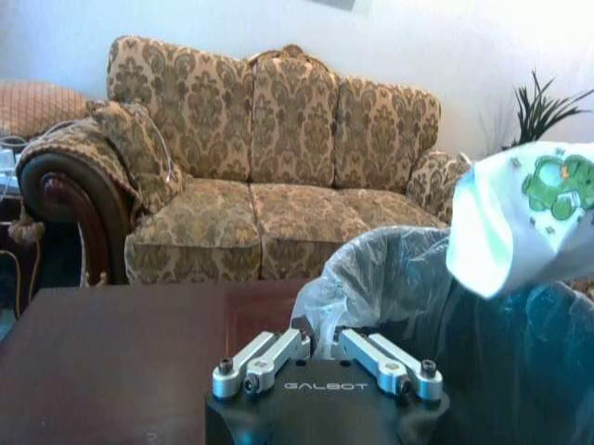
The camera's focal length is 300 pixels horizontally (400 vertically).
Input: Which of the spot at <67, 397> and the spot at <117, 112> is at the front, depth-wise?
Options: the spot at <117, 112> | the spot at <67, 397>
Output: the spot at <67, 397>
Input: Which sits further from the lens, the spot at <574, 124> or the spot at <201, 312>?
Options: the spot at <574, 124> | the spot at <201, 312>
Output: the spot at <574, 124>
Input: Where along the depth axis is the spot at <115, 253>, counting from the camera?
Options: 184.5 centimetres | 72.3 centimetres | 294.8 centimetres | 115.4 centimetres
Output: 115.4 centimetres
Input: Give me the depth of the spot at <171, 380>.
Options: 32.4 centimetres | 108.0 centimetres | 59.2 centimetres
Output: 59.2 centimetres
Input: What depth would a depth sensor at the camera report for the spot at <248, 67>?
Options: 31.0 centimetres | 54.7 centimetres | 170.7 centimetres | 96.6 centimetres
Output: 170.7 centimetres
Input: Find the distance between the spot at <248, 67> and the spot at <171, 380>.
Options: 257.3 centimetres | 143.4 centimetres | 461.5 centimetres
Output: 143.4 centimetres
